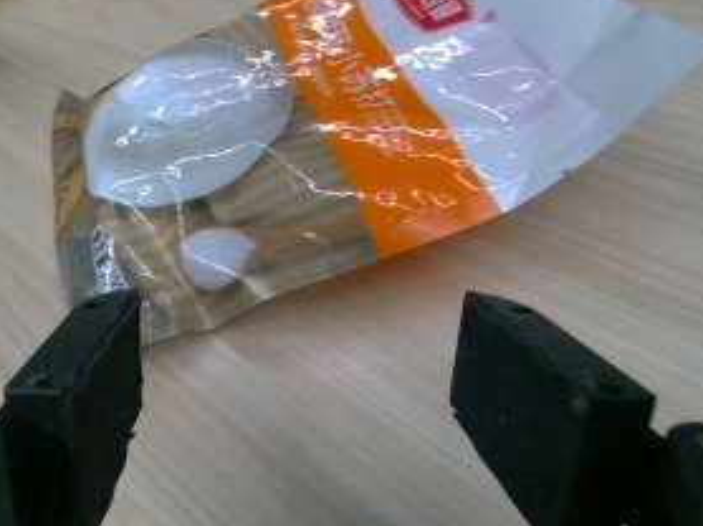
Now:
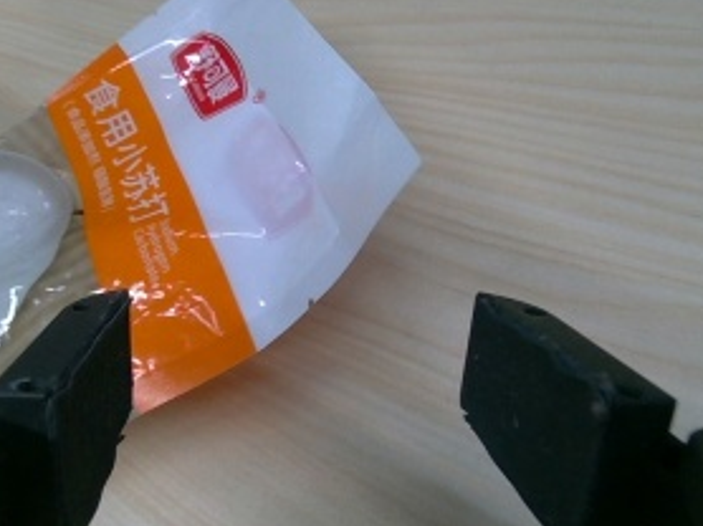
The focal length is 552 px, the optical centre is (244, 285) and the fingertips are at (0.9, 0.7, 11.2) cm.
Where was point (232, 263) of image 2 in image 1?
[468, 146]
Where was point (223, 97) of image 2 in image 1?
[448, 16]
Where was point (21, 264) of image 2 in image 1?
[251, 129]
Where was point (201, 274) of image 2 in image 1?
[435, 153]
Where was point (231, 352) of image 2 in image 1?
[472, 215]
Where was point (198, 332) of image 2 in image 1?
[437, 196]
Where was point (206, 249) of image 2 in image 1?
[439, 134]
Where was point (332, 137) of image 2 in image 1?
[581, 46]
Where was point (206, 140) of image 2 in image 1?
[429, 50]
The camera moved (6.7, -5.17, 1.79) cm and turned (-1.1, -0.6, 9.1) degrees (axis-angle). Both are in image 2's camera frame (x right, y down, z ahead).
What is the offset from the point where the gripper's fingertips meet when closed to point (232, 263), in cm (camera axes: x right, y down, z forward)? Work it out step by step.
In image 1: (468, 146)
Lens distortion: small
Without the rotation = (468, 146) rotated by (1.1, 0.6, -9.1) degrees = (450, 100)
Parallax in x = 450 − 232 = 218 px
Pixels from centre = 450 − 244 = 206 px
Depth = (focal length × move right − pixels from centre × move ahead) / parallax = (552 × 6.7 − 206 × 1.79) / 218 = (3698.4 − 368.74) / 218 = 3329.66 / 218 = 15.3 cm
Right of the camera = (x − centre x) × depth / focal length = (232 − 244) × 15.3 / 552 = -0.3 cm
Down from the camera = (y − centre y) × depth / focal length = (263 − 285) × 15.3 / 552 = -0.6 cm
Offset = (right, down, depth) − fingertips = (-0.3, -0.6, 15.3) − (0.9, 0.7, 11.2) = (-1.2, -1.3, 4.1) cm
If I closed now, would that point be between the fingertips? no
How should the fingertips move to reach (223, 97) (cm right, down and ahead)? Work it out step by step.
In image 1: (448, 16)
Lens distortion: small
Without the rotation = (448, 16) rotated by (1.1, 0.6, -9.1) degrees = (410, -28)
Parallax in x = 410 − 223 = 187 px
Pixels from centre = 410 − 244 = 166 px
Depth = (focal length × move right − pixels from centre × move ahead) / parallax = (552 × 6.7 − 166 × 1.79) / 187 = (3698.4 − 297.14) / 187 = 3401.26 / 187 = 18.2 cm
Right of the camera = (x − centre x) × depth / focal length = (223 − 244) × 18.2 / 552 = -0.7 cm
Down from the camera = (y − centre y) × depth / focal length = (97 − 285) × 18.2 / 552 = -6.2 cm
Offset = (right, down, depth) − fingertips = (-0.7, -6.2, 18.2) − (0.9, 0.7, 11.2) = (-1.6, -6.9, 7.0) cm
If I closed now, would that point be between the fingertips? no
